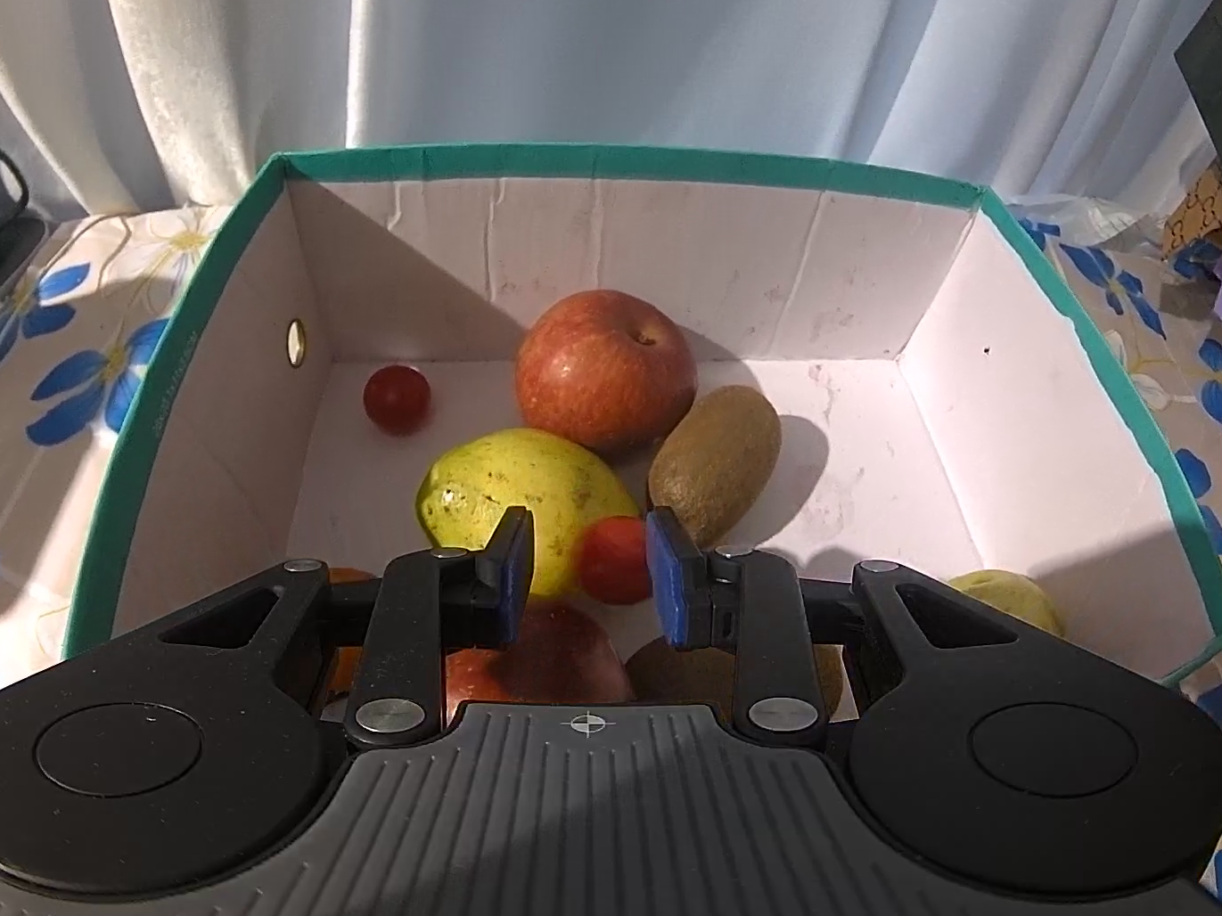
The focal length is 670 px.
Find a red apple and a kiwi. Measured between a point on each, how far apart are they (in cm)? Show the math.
Red apple: at (606, 373), depth ~ 22.5 cm
Kiwi: at (715, 462), depth ~ 21.8 cm
Offset in the image plane ~ 4.7 cm
Depth offset = 22.5 - 21.8 = 0.7 cm
Distance = sqrt(offset in the image plane**2 + depth offset**2) = sqrt(4.7**2 + 0.7**2) = 4.8 cm
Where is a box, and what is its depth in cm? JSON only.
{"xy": [963, 421], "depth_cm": 26.2}
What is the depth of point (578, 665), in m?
0.146
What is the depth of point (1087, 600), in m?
0.173
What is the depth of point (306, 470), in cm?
24.8
